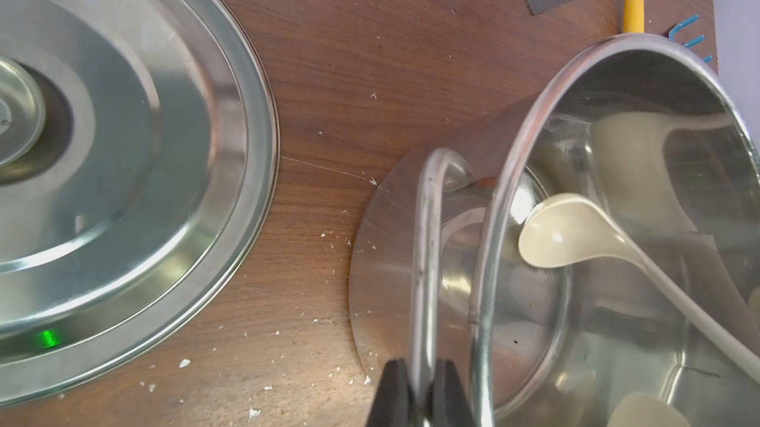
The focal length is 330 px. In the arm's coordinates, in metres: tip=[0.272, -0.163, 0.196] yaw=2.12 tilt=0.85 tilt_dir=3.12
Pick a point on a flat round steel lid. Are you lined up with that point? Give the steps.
Flat round steel lid: pixel (99, 167)
Where the gripper would land if lowered vertically: (293, 291)
Offset right in the picture ≈ -0.114 m
Offset up in the picture ≈ 0.071 m
Picture right, in the arm's axes = (cos(yaw), sin(yaw)) = (cos(2.12), sin(2.12)) = (-0.522, 0.853)
Picture up, in the arm's axes = (-sin(yaw), cos(yaw)) = (-0.853, -0.522)
Move = offset right × picture right + offset up × picture up = -0.114 × (-0.522, 0.853) + 0.071 × (-0.853, -0.522) = (-0.001, -0.134) m
New position = tip + move = (0.272, -0.163) + (-0.001, -0.134) = (0.271, -0.297) m
Distance to move = √((-0.001)² + (-0.134)²) = 0.134 m
Lined up (within 0.02 m)? 0.134 ≥ 0.02, so no
